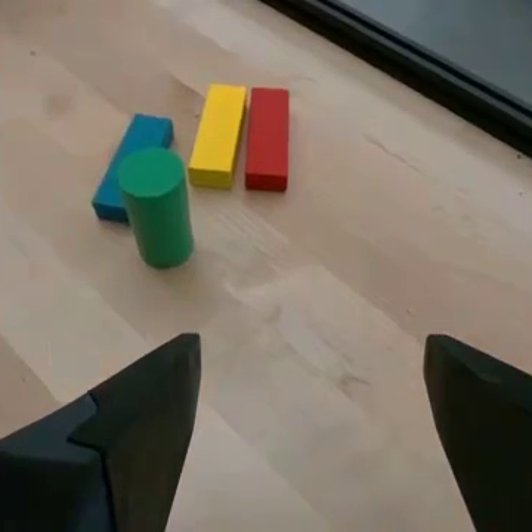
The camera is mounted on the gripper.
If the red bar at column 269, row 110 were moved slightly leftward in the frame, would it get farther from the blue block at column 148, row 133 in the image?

no

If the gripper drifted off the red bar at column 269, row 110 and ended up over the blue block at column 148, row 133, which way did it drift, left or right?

left

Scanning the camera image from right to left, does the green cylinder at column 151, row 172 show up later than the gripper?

yes

